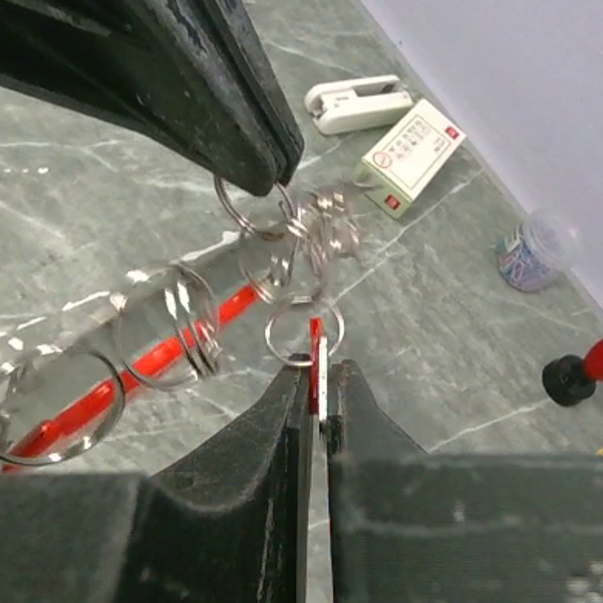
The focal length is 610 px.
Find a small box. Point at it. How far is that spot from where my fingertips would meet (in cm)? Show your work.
Where the fingertips would meet: pixel (336, 365), depth ≈ 14.9 cm
Small box: pixel (412, 154), depth ≈ 52.4 cm
Forward = object depth − fingertip depth = 52.4 − 14.9 = 37.5 cm
Right of the fingertips ≈ 5.8 cm
Down from the fingertips ≈ -13.9 cm
Distance = √(forward² + right² + down²) = √(37.5² + 5.8² + (-13.9)²) = 40.4 cm
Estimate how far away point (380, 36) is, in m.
0.662
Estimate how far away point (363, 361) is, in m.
0.453
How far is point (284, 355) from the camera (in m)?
0.428
